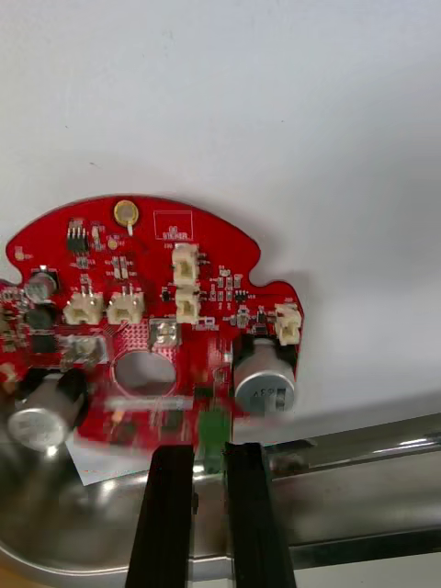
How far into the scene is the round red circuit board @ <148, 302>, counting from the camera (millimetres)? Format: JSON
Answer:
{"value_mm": 99}
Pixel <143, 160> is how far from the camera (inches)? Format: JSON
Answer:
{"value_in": 4}
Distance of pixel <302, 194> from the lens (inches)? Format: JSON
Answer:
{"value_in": 4}
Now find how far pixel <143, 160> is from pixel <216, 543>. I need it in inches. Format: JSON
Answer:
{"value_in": 5}
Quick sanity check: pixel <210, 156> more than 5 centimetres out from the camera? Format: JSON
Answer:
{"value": true}
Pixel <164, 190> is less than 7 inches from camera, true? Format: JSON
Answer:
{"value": true}
